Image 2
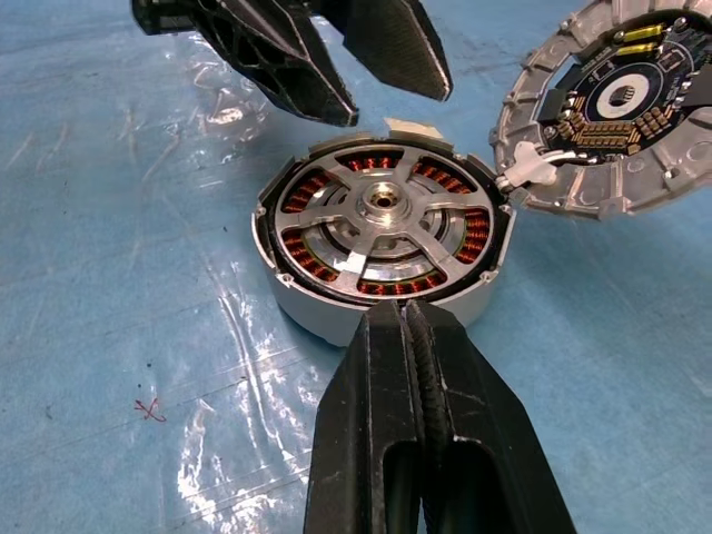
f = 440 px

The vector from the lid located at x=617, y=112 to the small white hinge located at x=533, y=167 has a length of 3.0cm.
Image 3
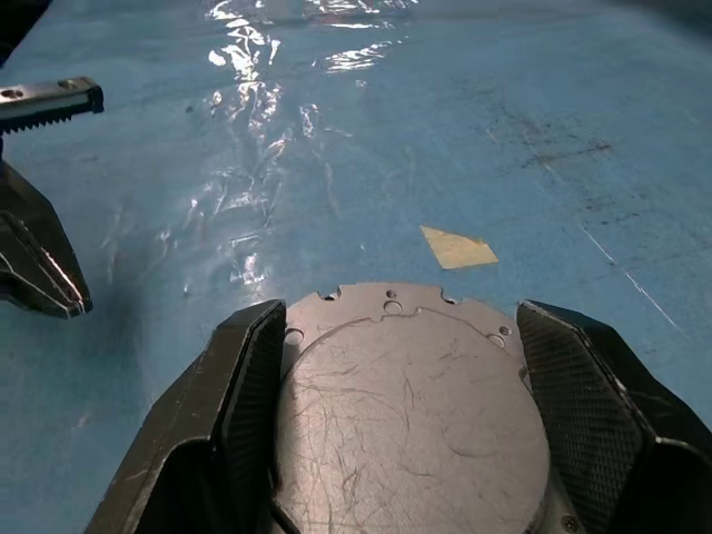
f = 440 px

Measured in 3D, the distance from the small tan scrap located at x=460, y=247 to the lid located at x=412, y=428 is 12.4cm.
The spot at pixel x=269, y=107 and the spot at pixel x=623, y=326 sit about 24.5cm from each other.
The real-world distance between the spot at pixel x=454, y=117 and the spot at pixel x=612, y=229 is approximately 12.2cm.
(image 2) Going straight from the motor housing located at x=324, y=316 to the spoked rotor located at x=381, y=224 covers 4.0cm.
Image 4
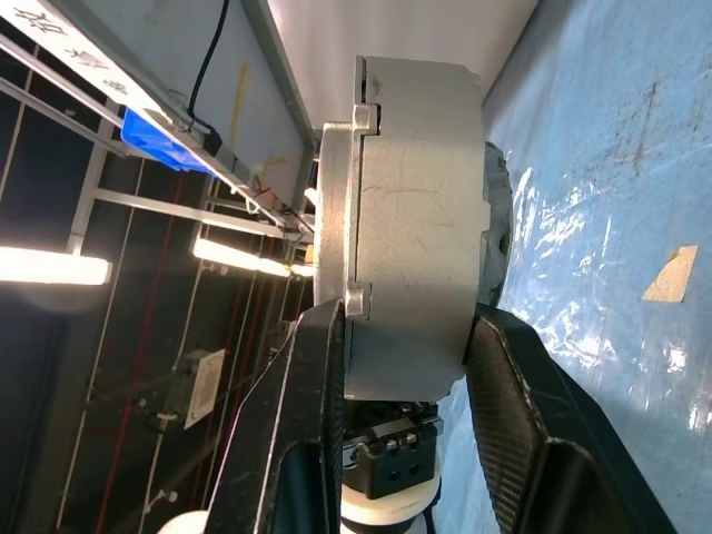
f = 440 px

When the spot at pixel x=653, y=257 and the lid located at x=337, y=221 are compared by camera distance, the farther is the spot at pixel x=653, y=257.
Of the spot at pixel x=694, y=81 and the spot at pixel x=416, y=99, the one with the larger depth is the spot at pixel x=694, y=81.
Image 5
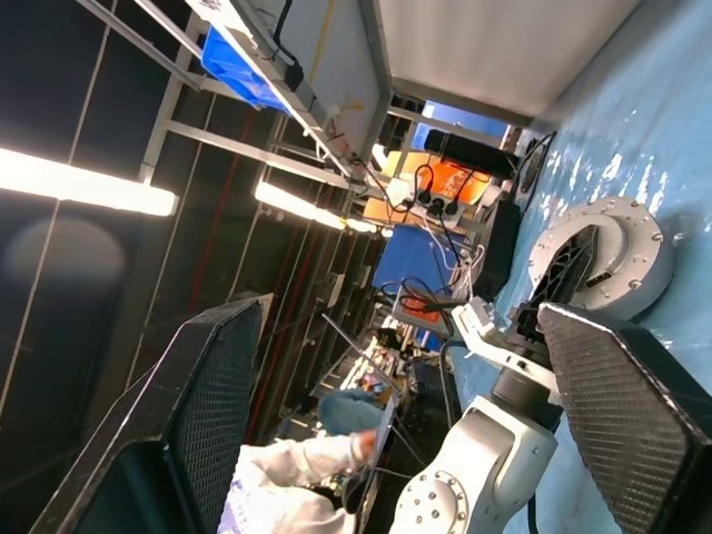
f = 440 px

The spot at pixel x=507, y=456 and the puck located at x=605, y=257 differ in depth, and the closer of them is the spot at pixel x=507, y=456.
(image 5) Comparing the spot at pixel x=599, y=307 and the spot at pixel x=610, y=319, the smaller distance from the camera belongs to the spot at pixel x=610, y=319.
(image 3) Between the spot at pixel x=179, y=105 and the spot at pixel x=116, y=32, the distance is 20.9cm.
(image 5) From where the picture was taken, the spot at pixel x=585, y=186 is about 52.0cm away.
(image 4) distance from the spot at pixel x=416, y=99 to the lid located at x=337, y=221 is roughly 3.1cm
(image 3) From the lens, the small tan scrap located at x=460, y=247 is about 19.4cm away.
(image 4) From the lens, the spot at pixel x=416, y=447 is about 20.1cm away.
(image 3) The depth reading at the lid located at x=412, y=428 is 8.2cm.
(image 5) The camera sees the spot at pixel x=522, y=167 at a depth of 92.0cm.
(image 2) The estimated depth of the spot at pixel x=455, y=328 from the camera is 8.0cm.
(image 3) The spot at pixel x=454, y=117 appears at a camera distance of 27.5cm.
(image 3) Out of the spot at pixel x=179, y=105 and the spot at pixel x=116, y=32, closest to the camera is the spot at pixel x=179, y=105.
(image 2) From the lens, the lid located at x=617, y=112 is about 14.2cm away.
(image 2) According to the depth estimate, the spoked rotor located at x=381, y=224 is 15.7cm from the camera.
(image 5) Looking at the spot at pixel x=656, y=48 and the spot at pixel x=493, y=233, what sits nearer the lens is the spot at pixel x=656, y=48.
